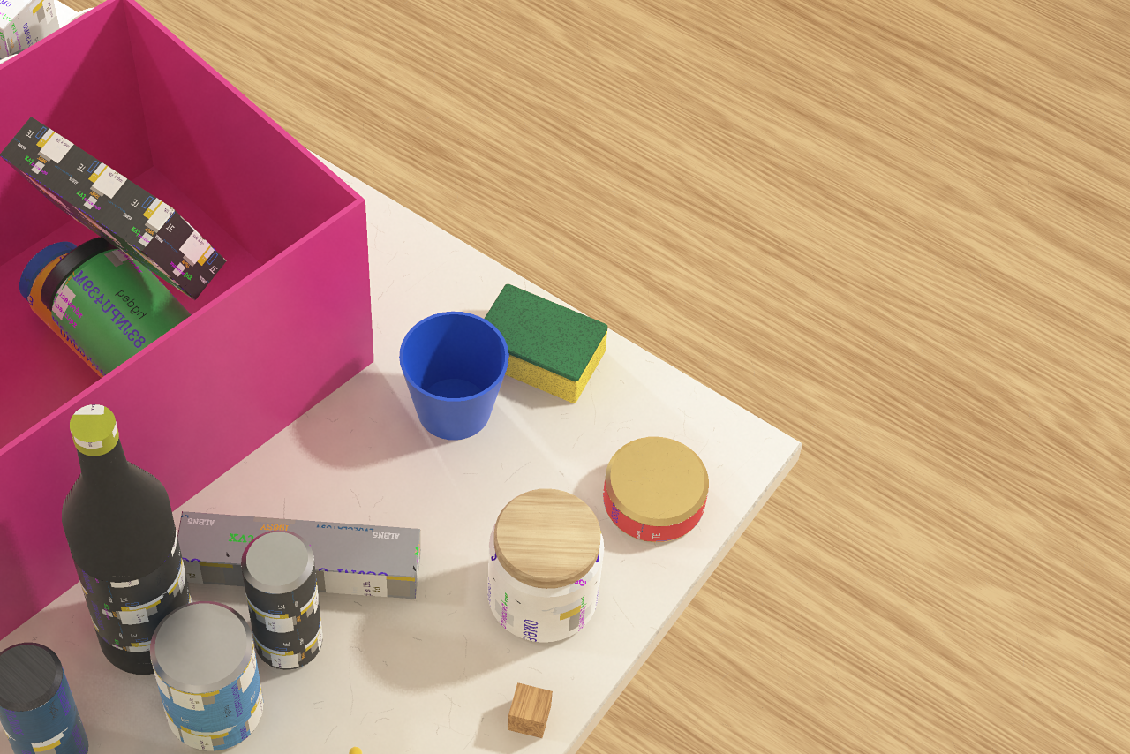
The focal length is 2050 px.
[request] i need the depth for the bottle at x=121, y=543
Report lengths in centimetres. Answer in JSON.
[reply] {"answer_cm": 143}
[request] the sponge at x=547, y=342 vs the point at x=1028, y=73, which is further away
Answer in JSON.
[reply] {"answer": "point at x=1028, y=73"}
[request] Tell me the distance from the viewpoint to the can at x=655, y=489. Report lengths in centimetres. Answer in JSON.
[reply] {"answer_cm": 166}
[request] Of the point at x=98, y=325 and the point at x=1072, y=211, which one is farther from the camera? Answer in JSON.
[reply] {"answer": "point at x=1072, y=211"}
